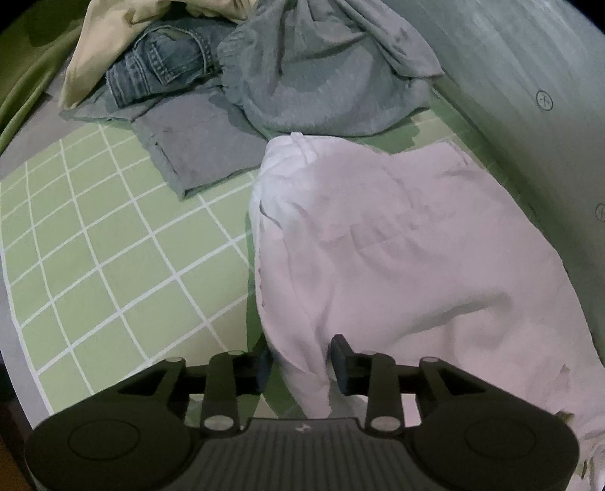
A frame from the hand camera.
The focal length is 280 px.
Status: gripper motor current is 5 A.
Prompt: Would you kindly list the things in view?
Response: Heaped fabrics, some denim, a green gridded surface, a grey panel and a black gripper.

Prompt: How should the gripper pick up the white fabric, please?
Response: Pinch a raised fold and lift gently.

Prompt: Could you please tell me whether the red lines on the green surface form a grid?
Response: They form a grid, but they're white.

Prompt: Find the real distance, not the image one, between the grey garment near (324, 71) and the point at (157, 48). Answer in m. Round it.
Response: 0.17

Prompt: In terms of distance from the camera, does the point at (203, 290) exceed the point at (479, 72)?
Response: No

Prompt: Say which is nearer to the lens: the grey garment near (324, 71) or the green checked bed cover near (98, 257).
Response: green checked bed cover

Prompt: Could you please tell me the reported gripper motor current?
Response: The reported gripper motor current is 5 A.

